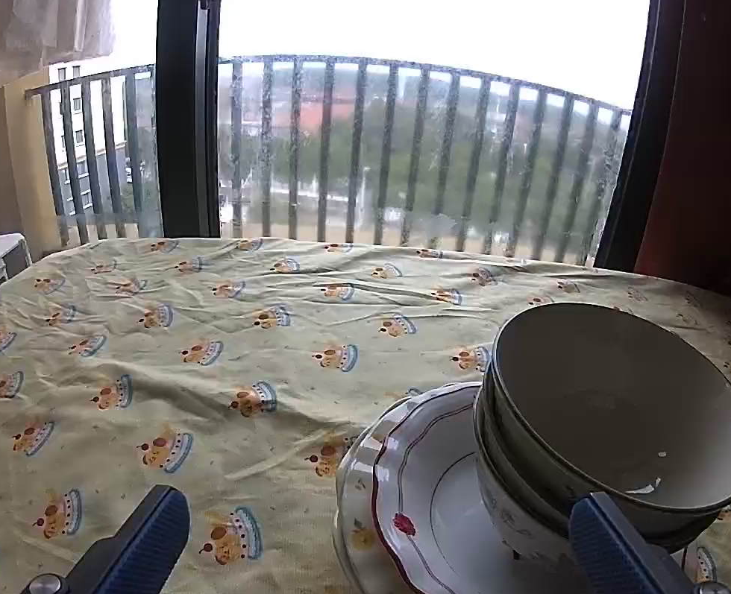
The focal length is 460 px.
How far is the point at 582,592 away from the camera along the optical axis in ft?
0.56

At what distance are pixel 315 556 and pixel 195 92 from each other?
648mm

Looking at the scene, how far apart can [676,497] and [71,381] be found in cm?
41.4

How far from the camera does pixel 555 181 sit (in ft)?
2.47

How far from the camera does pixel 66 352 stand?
1.164ft

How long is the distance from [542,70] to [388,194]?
1.138 ft

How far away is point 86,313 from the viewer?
0.42 metres

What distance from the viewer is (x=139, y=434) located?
11.08 inches

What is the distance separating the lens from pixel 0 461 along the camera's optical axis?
0.24 metres

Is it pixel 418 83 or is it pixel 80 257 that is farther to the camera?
pixel 418 83

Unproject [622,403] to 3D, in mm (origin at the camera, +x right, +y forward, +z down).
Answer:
(126, 195, 49)

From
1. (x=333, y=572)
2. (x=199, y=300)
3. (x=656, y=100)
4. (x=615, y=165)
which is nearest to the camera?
(x=333, y=572)

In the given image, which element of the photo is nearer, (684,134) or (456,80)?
(684,134)

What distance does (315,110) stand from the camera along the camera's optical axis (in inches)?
27.90

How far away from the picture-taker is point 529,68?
0.66 meters

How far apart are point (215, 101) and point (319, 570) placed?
70.5 cm

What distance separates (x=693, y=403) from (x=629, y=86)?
717mm

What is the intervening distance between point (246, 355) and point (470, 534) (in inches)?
9.28

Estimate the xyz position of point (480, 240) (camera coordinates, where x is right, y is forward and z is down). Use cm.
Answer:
(20.8, 81.3, -10.6)

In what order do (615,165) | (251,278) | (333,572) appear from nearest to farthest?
1. (333,572)
2. (251,278)
3. (615,165)

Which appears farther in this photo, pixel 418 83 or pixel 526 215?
pixel 526 215

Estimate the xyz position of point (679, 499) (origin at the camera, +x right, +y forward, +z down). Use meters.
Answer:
(0.127, 0.140, 0.077)

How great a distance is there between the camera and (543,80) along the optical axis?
0.67m
